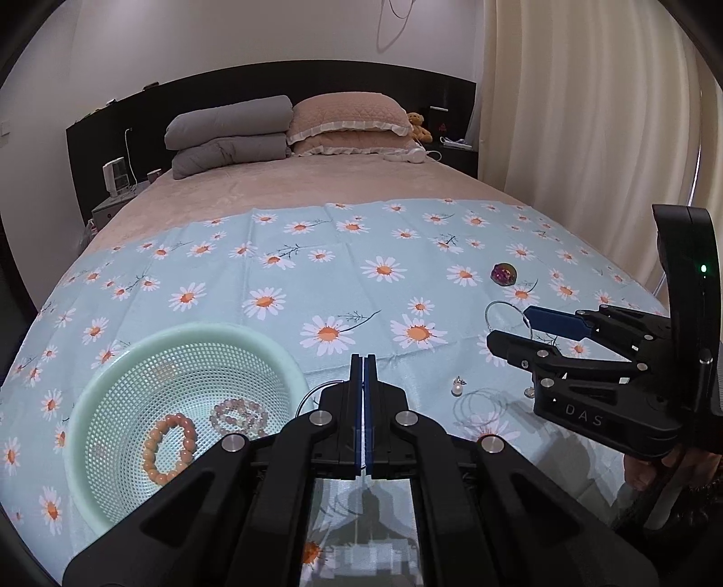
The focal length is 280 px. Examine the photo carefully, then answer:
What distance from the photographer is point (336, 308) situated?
34.3 centimetres

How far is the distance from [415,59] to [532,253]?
5.726 ft

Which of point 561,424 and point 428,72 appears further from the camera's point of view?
point 428,72

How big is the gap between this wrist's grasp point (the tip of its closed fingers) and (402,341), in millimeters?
181

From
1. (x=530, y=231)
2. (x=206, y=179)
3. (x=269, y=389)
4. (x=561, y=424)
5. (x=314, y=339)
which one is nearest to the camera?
(x=561, y=424)

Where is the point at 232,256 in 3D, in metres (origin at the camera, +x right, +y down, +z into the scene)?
(-0.216, -0.063, 0.429)

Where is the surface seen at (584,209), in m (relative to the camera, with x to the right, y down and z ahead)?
(1.011, -0.385, 0.919)

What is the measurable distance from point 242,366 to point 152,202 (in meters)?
0.912

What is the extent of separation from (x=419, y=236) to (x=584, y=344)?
348 mm

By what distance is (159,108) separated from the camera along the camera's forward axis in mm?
1053

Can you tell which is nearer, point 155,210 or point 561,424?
point 561,424

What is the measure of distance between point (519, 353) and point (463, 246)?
38.5 centimetres

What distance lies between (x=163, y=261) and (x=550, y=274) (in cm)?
72.0

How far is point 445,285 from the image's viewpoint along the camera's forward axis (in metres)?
0.396

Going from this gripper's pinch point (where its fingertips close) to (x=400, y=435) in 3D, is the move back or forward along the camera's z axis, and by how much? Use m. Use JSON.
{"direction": "back", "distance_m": 0.056}

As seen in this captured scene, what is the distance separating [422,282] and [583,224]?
1115mm

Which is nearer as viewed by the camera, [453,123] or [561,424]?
[561,424]

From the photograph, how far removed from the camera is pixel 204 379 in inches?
9.07

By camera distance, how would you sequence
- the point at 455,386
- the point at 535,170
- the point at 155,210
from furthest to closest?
the point at 535,170 → the point at 155,210 → the point at 455,386

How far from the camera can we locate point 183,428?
19.9cm

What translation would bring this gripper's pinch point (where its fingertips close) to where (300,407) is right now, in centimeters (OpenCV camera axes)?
(-3.5, 3.2, 2.0)

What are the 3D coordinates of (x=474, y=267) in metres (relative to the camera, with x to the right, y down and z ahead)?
(0.191, -0.045, 0.440)

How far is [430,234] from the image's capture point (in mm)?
524

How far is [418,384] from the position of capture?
0.856 feet

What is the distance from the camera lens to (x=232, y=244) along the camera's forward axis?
0.463 metres

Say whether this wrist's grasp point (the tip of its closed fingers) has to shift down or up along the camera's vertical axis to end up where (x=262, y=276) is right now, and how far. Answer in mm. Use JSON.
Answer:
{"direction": "up", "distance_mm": 60}

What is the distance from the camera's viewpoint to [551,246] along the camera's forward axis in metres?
0.519
